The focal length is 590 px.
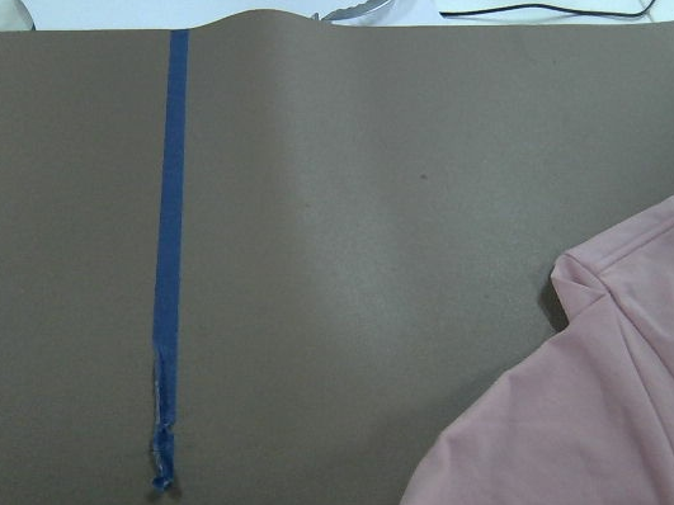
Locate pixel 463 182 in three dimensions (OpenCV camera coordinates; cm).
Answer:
(6.3, -3.5, 29.1)

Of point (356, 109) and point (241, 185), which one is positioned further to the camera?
point (356, 109)

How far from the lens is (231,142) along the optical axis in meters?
0.30

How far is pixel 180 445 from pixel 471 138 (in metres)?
0.20

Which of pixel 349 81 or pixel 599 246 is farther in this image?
pixel 349 81

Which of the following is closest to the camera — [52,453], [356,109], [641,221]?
[52,453]

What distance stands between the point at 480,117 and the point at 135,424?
0.23 m

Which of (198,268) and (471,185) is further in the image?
(471,185)

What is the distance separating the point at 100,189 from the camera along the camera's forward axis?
0.909ft

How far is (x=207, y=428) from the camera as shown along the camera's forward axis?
219 mm

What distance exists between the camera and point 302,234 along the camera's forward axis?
10.58 inches

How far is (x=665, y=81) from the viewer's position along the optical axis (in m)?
0.34

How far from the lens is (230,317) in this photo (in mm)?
244

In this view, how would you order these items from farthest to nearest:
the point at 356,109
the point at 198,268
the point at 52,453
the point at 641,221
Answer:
the point at 356,109
the point at 641,221
the point at 198,268
the point at 52,453

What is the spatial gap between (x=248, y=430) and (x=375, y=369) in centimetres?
5.4

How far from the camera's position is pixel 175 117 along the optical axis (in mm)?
304

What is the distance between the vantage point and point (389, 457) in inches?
8.52

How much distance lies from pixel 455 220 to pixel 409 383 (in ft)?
0.28

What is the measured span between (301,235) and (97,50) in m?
0.17

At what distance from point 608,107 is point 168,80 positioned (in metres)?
0.24

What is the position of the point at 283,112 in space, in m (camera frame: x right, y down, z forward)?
(-0.028, -0.073, 0.310)

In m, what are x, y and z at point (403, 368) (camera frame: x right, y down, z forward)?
(0.027, 0.047, 0.236)

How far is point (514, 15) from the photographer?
55.1 cm
